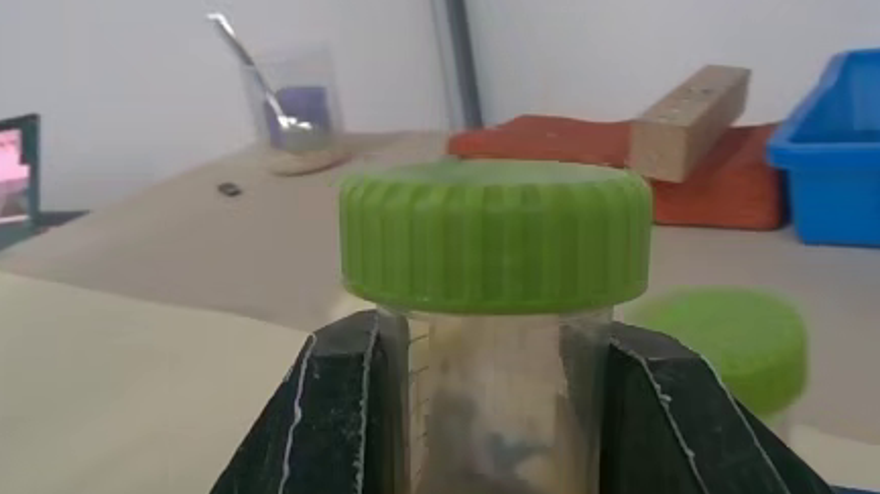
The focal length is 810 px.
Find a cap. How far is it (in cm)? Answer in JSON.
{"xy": [444, 236], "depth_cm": 7.4}
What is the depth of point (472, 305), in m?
0.074
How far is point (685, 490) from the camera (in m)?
0.067
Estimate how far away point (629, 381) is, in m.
0.082
